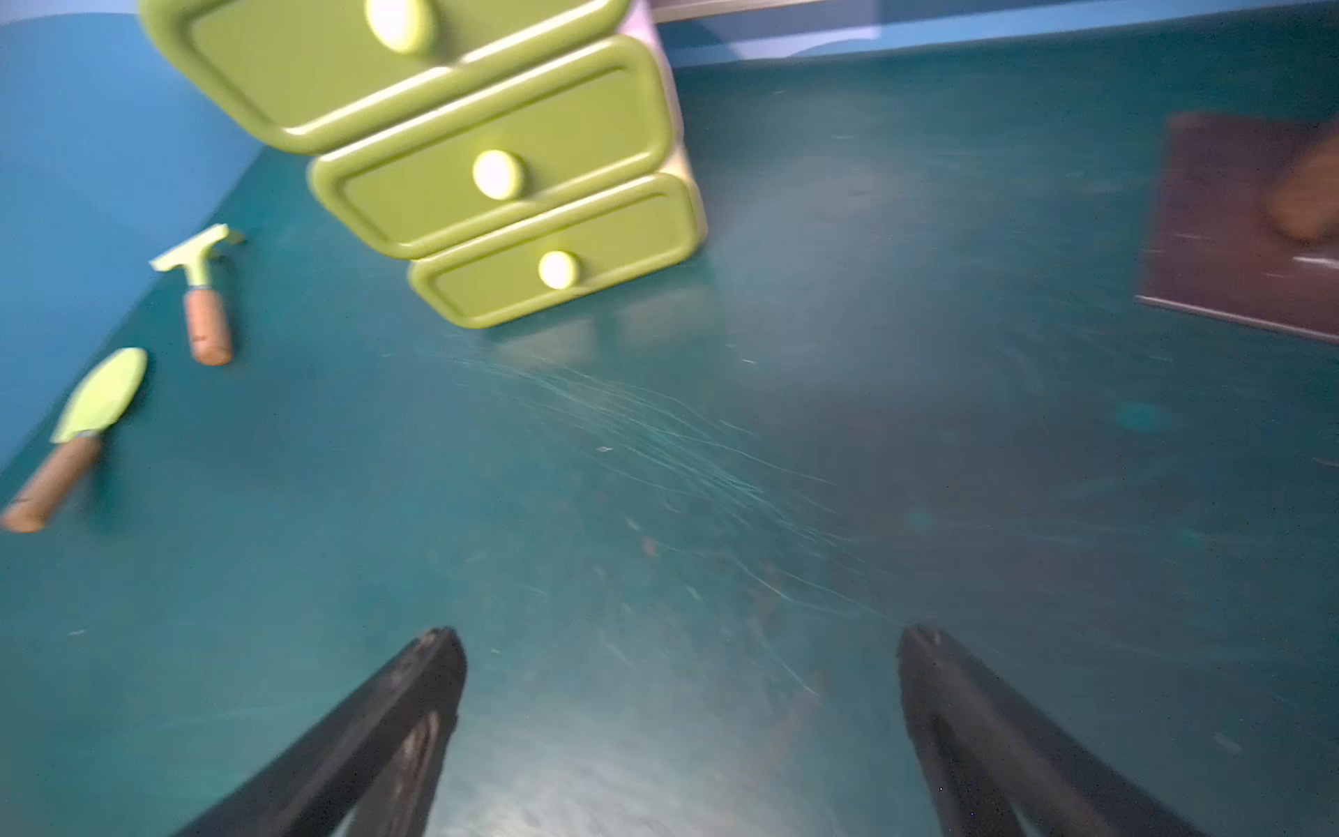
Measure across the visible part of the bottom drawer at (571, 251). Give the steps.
Actual size ≈ 19.6 cm
Edge pixels: (430, 304), (697, 205)
Size in the image = sqrt((697 - 430)^2 + (304 - 205)^2) = 285 px
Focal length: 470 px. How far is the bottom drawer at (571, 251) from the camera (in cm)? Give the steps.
Depth = focal length * actual size / size in the image = 470 * 19.6 / 285 = 32.3 cm
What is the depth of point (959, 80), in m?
0.375
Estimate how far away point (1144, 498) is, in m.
0.225
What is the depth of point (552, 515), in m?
0.295
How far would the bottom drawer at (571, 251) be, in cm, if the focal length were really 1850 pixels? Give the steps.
Depth = focal length * actual size / size in the image = 1850 * 19.6 / 285 = 127.2 cm
